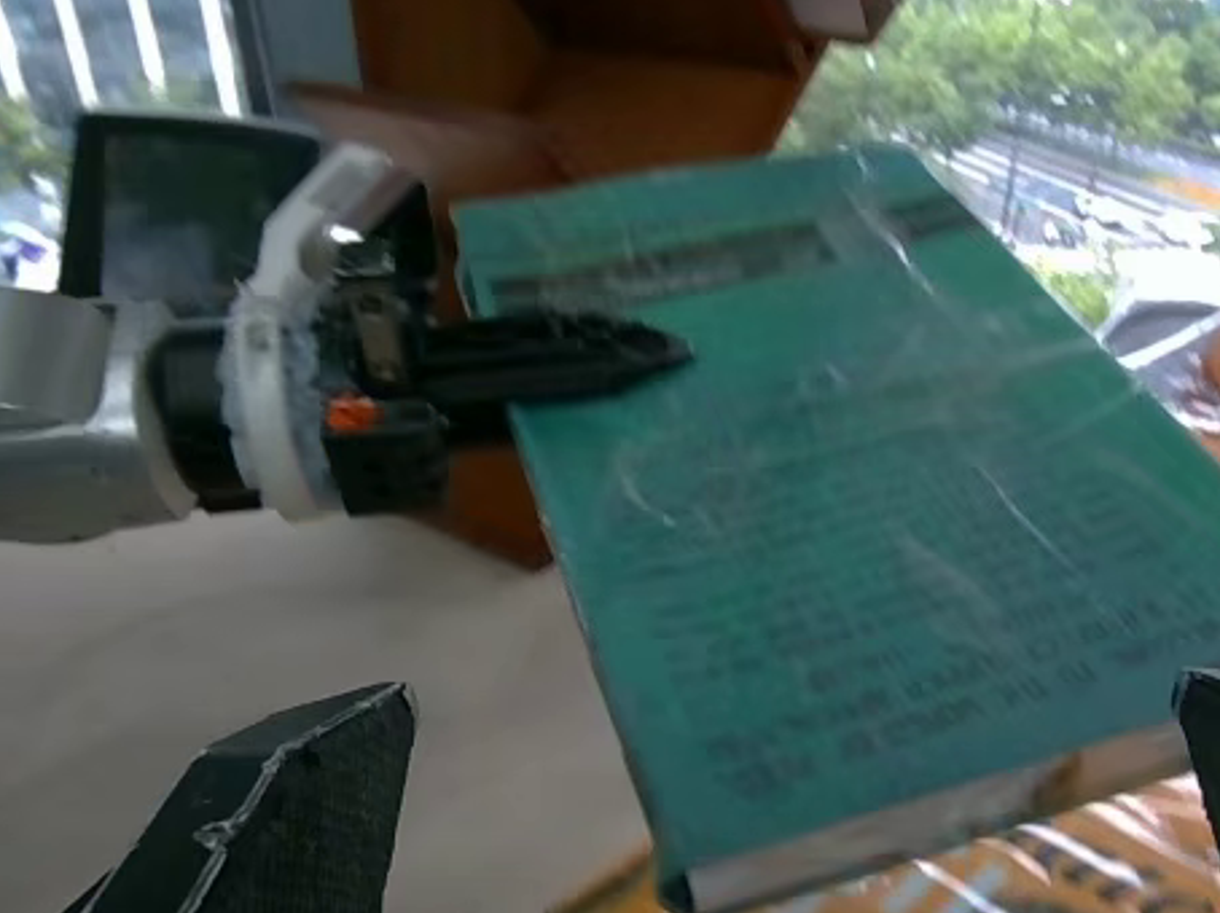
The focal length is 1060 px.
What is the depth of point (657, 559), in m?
0.235
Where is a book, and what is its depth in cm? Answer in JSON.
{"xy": [901, 567], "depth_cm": 22.5}
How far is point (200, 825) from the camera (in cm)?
7.3
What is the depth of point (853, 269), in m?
0.313
